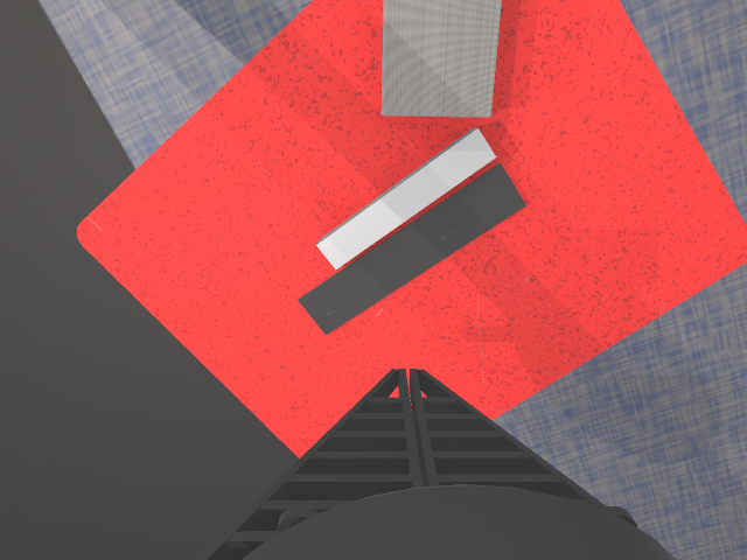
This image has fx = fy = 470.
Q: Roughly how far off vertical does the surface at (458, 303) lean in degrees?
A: 90
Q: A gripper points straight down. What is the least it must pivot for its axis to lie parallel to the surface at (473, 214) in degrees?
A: 90
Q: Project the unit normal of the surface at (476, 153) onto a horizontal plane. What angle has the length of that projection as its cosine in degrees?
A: 90
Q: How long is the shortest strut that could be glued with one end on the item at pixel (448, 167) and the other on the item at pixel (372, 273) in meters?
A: 0.005
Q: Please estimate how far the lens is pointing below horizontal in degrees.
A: 71
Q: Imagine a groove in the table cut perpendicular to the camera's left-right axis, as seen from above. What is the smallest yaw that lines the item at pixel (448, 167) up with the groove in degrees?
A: 50
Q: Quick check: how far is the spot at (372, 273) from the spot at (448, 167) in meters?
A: 0.091
